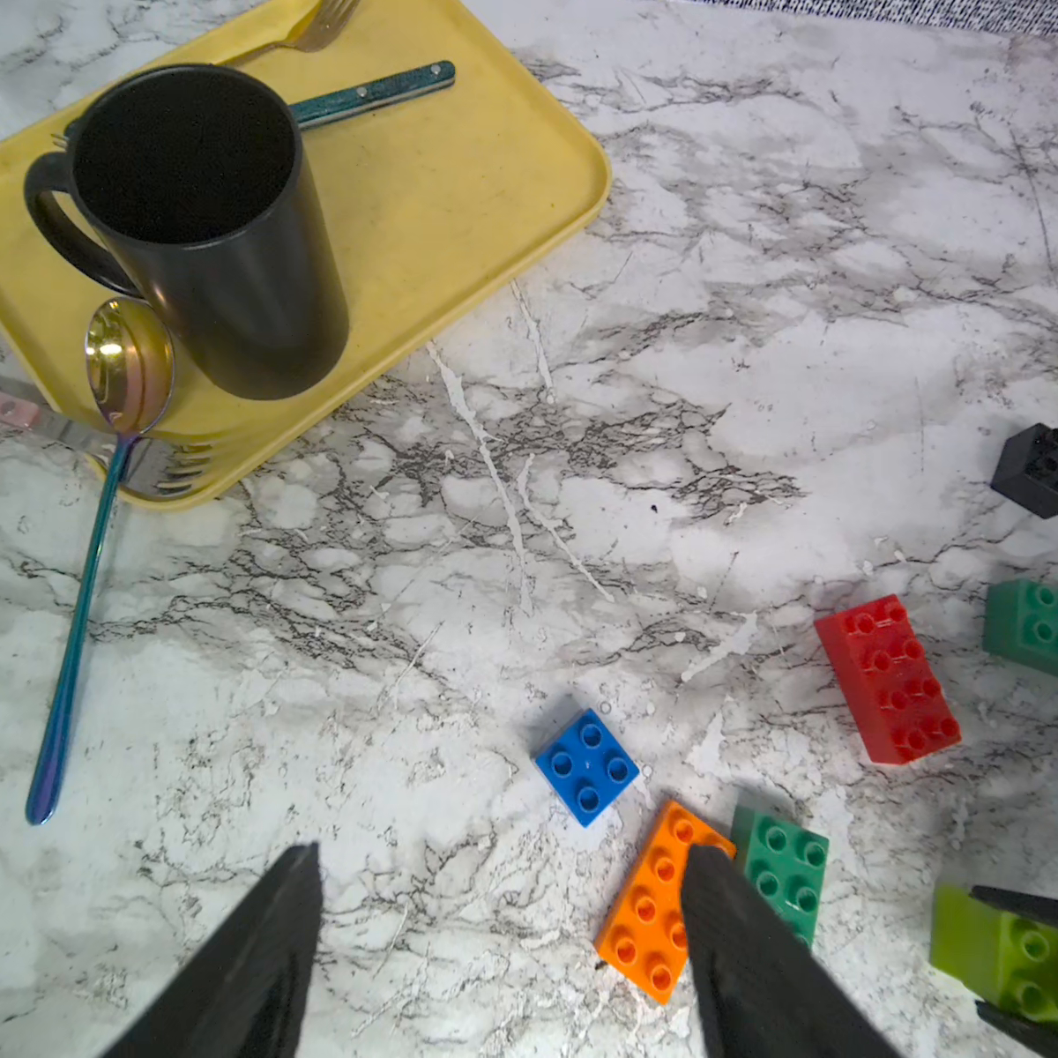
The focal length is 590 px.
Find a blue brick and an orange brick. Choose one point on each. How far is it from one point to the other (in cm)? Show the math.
Blue brick: at (589, 769), depth ≈ 23.6 cm
Orange brick: at (642, 942), depth ≈ 23.0 cm
Gap across the image ≈ 6.4 cm
Depth gap = 23.6 − 23.0 = 0.6 cm
Straight-line distance = √(gap across the image² + depth gap²) = √(6.4² + 0.6²) = 6.4 cm
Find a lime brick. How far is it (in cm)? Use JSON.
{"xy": [1024, 964], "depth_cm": 20.3}
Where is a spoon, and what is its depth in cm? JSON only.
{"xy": [130, 350], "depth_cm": 25.1}
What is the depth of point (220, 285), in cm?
21.5
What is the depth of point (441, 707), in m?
0.256
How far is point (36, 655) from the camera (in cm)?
25.1
